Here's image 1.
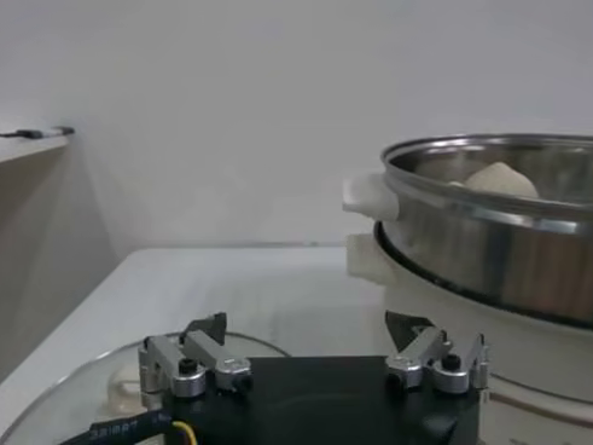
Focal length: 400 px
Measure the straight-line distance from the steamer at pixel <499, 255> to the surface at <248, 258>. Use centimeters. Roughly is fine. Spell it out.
forty-eight centimetres
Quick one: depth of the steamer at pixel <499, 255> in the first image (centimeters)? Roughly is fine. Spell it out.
twenty-four centimetres
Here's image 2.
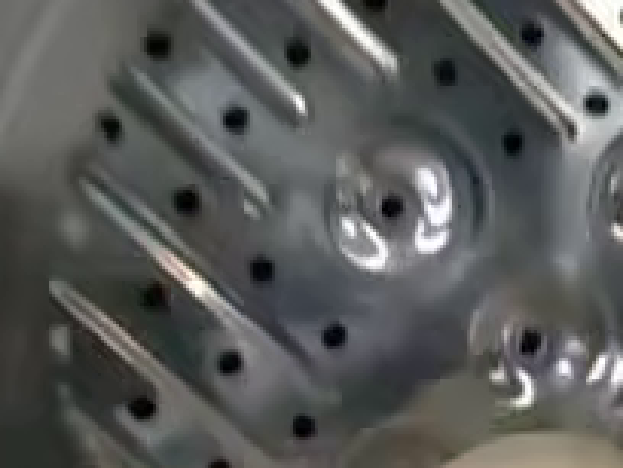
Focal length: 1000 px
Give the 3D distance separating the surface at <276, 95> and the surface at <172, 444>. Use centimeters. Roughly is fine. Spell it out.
nine centimetres
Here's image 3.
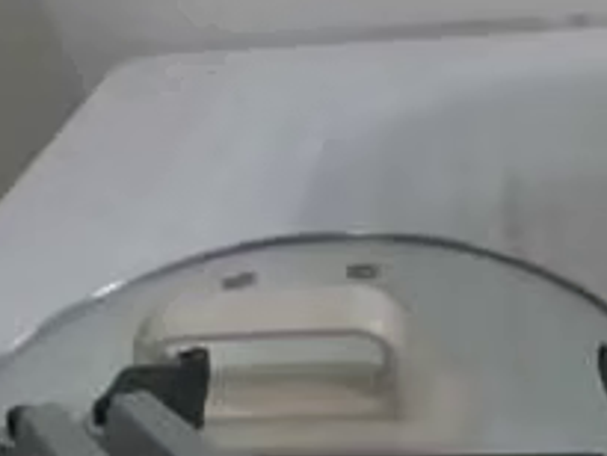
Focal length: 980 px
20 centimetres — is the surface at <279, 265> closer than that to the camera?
no
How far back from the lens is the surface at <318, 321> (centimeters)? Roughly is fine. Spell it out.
thirty centimetres
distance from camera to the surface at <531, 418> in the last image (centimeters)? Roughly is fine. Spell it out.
thirty-four centimetres
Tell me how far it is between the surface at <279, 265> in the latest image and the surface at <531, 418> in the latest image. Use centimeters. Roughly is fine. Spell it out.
fourteen centimetres
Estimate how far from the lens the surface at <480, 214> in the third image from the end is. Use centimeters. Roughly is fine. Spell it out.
twenty-four centimetres
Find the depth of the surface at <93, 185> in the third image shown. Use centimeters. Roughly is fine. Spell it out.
fifty-five centimetres
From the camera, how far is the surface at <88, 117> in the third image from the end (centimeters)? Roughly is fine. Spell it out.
sixty-six centimetres
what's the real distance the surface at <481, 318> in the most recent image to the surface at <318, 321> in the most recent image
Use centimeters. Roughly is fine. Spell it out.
eleven centimetres
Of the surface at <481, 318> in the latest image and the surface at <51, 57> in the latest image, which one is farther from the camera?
the surface at <51, 57> in the latest image
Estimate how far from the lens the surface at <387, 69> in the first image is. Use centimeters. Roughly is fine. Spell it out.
sixty-two centimetres
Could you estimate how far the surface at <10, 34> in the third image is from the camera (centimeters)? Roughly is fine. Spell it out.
seventy-four centimetres
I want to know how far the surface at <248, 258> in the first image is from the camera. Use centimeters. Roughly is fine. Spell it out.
sixty-eight centimetres
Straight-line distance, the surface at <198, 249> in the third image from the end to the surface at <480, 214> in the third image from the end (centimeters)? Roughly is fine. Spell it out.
fifty-six centimetres
